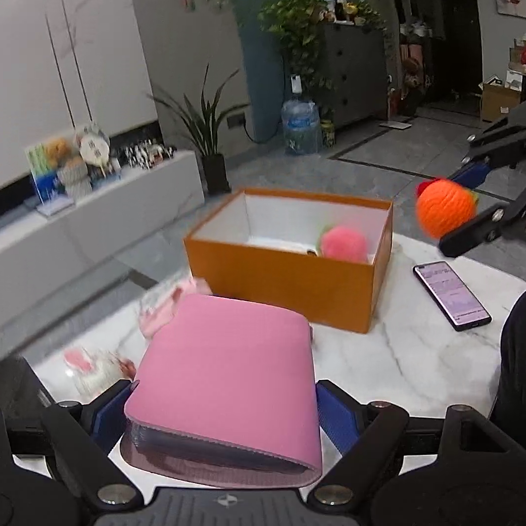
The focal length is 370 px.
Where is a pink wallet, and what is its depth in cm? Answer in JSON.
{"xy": [223, 409], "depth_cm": 12.8}
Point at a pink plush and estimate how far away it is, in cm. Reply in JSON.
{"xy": [344, 244], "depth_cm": 61.0}
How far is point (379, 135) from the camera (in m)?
2.737
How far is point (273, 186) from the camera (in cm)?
208.1
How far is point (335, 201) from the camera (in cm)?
63.3
